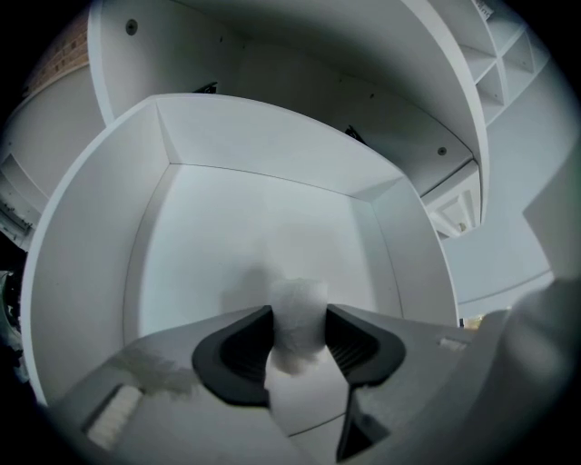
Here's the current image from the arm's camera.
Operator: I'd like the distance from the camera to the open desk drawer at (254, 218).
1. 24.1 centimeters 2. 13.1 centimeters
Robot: 2
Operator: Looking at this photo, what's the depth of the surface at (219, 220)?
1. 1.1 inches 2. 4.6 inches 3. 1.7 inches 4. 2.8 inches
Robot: 2
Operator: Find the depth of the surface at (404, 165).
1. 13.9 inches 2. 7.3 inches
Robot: 2
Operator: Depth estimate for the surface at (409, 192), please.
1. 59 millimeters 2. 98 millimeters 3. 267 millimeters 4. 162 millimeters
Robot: 4
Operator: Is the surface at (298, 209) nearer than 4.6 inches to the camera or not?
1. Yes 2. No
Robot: 2
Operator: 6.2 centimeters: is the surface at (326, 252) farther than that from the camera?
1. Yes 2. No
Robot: 1
